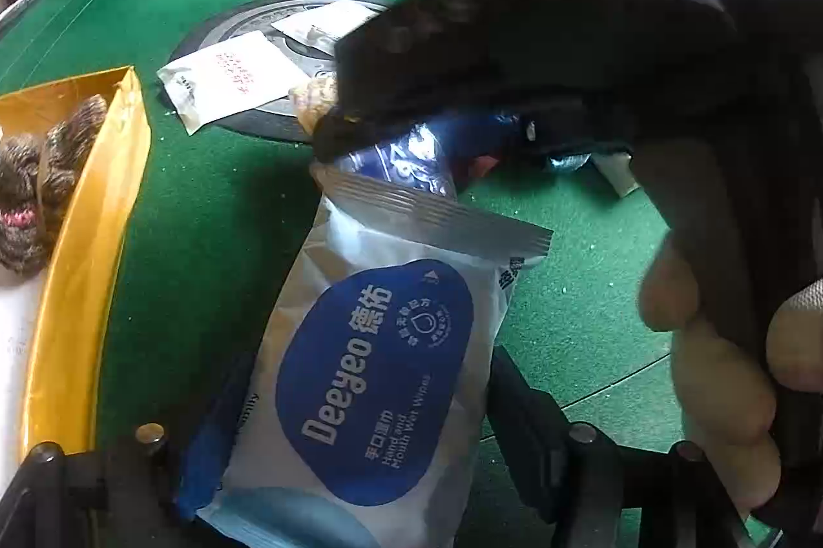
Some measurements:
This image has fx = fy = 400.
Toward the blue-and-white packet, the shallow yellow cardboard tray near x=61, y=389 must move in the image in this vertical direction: down.
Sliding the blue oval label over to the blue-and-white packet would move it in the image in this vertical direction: down.
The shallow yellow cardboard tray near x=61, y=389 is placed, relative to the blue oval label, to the left in this shot.
